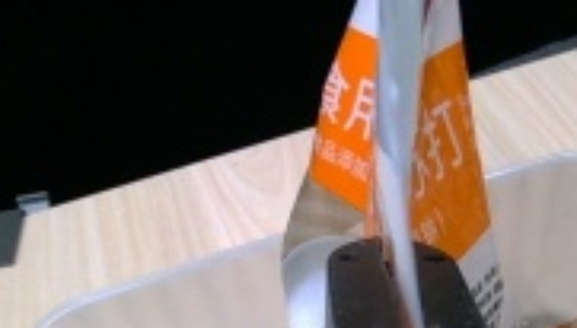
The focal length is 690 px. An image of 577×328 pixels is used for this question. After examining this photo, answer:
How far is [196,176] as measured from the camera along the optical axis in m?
0.43

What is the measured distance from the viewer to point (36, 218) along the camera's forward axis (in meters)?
0.42

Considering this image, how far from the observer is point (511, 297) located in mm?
306

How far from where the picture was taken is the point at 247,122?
3.143 ft

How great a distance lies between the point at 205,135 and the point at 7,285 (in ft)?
1.90

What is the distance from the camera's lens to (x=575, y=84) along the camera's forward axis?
17.35 inches

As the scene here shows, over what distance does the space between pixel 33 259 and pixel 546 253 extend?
27.9 centimetres

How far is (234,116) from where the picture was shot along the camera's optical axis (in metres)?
0.95

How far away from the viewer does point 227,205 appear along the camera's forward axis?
0.41m

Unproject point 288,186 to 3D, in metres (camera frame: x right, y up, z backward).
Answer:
(0.000, -0.014, -0.410)

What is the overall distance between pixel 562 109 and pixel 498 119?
3.9 centimetres

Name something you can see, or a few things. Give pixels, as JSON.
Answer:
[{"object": "orange-and-white bag", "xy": [400, 119]}]

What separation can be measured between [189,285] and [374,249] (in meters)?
0.15

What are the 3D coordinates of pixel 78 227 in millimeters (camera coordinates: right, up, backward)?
(-124, -38, -412)

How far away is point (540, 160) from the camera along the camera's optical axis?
26.6cm
